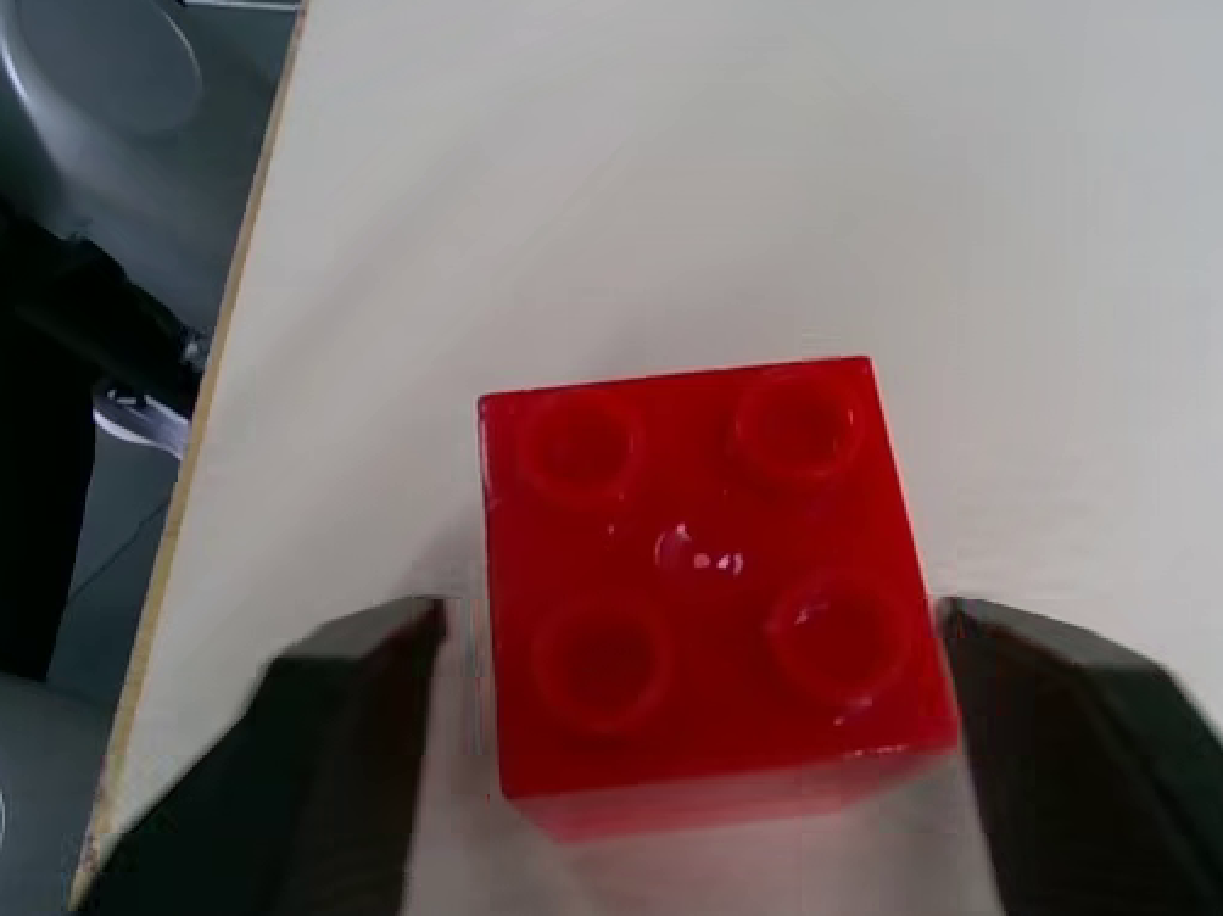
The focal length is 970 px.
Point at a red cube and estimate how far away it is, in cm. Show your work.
Position in the image: (707, 583)
Edge pixels: (491, 621), (922, 573)
Size in the image = sqrt((922 - 491)**2 + (621 - 573)**2) = 434 px
Physical size ~ 3.4 cm
Depth = focal length * physical size / size in the image = 970 * 3.4 / 434 = 7.6 cm
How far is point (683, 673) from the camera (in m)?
0.074
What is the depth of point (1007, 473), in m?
0.111
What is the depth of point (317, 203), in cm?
12.8
